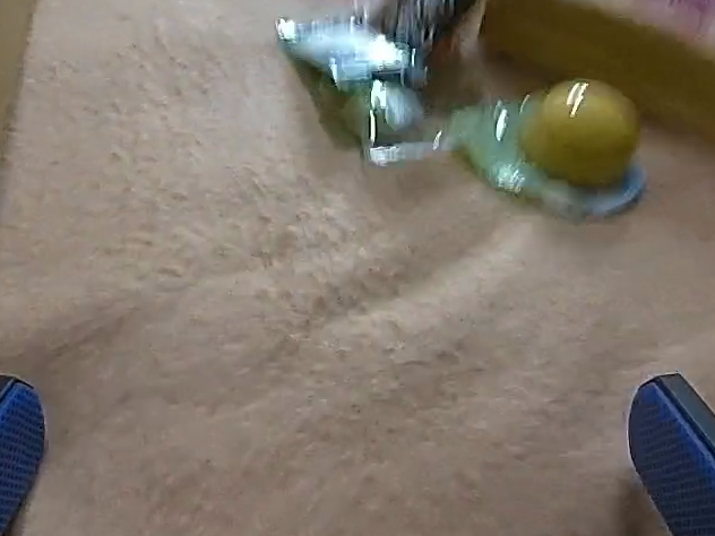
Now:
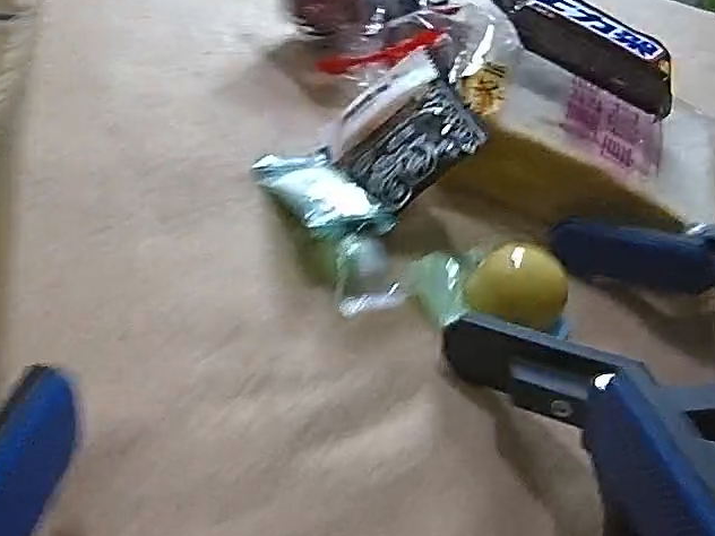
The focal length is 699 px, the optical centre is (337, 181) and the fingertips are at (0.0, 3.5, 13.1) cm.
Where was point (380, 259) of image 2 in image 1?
[417, 110]
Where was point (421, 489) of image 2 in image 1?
[470, 363]
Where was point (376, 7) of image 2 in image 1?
out of view
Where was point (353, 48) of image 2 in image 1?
out of view
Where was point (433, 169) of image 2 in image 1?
out of view
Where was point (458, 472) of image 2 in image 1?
[516, 343]
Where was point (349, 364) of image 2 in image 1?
[382, 223]
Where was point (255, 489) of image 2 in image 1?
[267, 367]
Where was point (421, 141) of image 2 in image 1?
out of view
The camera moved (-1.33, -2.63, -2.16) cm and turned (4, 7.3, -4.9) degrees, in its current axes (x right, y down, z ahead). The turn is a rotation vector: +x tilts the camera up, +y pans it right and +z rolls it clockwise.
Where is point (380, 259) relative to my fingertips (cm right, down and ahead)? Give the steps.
Match in image 1: (417, 110)
Lens distortion: small
Without the rotation = (417, 110) rotated by (-4, -7.3, 4.9) degrees = (331, 163)
Disparity in y = 163 - 259 = -96 px
Pixels from centre = 163 - 181 = -18 px
Depth = (focal length · move down - pixels from centre · move ahead) / disparity = (699 · (-2.63) - (-18) · (-2.16)) / (-96) = (-1838.37 - 38.88) / (-96) = -1877.25 / (-96) = 19.6 cm
Right of the camera = (x - centre x) · depth / focal length = (380 - 337) · 19.6 / 699 = 1.2 cm
Down from the camera = (y - centre y) · depth / focal length = (259 - 181) · 19.6 / 699 = 2.2 cm
From the fingertips = (right, down, depth) - fingertips = (1.2, 2.2, 19.6) - (0.0, 3.5, 13.1) = (1.2, -1.3, 6.5) cm
Between the fingers? no
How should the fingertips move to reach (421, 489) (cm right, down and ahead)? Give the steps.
Match in image 1: (470, 363)
Lens distortion: too large to triangulate
Estimated depth ≈ 14.8 cm
Right of the camera ≈ 1.9 cm
Down from the camera ≈ 7.0 cm
From the fingertips = (right, down, depth) - fingertips = (1.9, 7.0, 14.8) - (0.0, 3.5, 13.1) = (1.9, 3.5, 1.7) cm
Between the fingers? no
